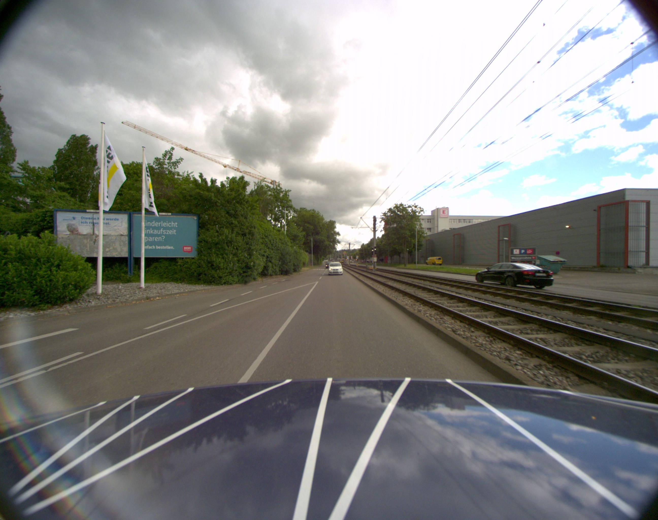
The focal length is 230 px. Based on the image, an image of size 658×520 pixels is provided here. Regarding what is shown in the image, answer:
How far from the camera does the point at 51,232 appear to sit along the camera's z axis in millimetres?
13696

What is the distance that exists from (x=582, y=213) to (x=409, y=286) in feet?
111

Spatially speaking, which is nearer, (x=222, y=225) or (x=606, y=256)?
(x=222, y=225)

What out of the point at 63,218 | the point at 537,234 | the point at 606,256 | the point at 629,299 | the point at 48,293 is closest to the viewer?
the point at 48,293

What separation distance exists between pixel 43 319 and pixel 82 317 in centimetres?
84

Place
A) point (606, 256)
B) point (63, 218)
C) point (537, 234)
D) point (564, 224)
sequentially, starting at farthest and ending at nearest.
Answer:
point (537, 234) > point (564, 224) > point (606, 256) > point (63, 218)

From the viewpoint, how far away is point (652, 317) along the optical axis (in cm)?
582

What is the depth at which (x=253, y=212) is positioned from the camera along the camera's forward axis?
21.5 metres

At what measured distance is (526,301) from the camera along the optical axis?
7.85m

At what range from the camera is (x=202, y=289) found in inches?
529

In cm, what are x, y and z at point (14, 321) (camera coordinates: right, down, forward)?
(-854, 158, 625)

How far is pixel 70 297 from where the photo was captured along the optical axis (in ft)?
24.1

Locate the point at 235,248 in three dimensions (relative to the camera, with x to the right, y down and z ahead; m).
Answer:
(-6.30, -0.95, 15.39)

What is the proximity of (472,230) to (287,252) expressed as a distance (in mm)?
46315

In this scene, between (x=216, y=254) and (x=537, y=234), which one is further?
(x=537, y=234)

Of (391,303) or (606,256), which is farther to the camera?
(606,256)

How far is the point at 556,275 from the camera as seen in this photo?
34.8 feet

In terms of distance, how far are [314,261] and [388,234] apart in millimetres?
27531

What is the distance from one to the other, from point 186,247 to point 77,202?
57.8 ft

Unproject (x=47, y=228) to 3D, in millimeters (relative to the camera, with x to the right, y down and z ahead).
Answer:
(-16617, -1980, 13586)

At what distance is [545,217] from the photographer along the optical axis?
35.3 m

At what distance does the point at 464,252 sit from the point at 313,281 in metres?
48.5

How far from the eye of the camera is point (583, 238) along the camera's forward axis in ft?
98.8
